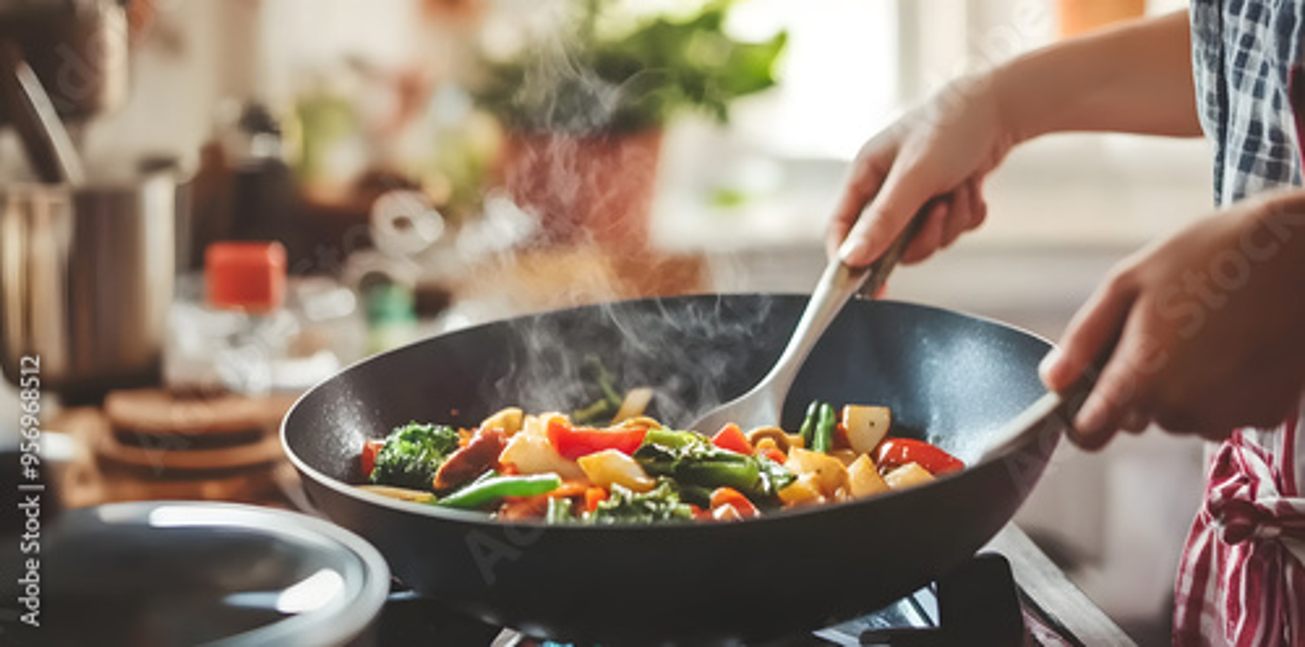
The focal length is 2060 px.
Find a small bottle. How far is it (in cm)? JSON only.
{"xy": [249, 311], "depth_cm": 143.6}
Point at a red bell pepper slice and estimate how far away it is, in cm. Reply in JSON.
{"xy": [593, 439], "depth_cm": 84.6}
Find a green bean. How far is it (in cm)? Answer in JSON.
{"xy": [499, 489], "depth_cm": 79.0}
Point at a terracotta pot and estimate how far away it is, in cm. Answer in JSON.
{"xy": [585, 186], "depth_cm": 167.6}
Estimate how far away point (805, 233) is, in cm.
181.1
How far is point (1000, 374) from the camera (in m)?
0.88
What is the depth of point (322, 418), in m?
0.83
